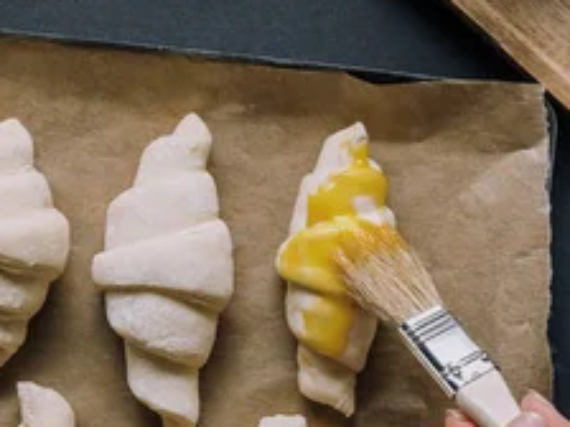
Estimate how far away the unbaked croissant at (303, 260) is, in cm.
67.7
